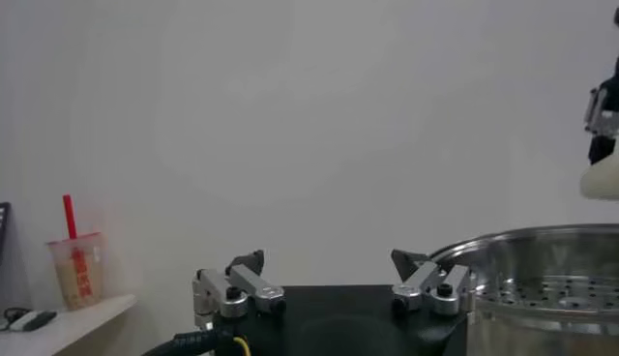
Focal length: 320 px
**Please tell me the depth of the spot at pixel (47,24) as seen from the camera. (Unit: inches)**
I'd say 27.1 in.

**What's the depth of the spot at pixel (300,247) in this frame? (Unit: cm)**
The camera is 65.8 cm from the spot at pixel (300,247).

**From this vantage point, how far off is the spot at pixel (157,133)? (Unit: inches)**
The camera is 26.7 in from the spot at pixel (157,133).

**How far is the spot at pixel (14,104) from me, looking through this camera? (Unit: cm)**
Somewhere near 69.8 cm.

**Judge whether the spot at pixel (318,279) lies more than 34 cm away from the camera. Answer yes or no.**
yes

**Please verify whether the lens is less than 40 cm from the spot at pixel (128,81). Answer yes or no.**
no

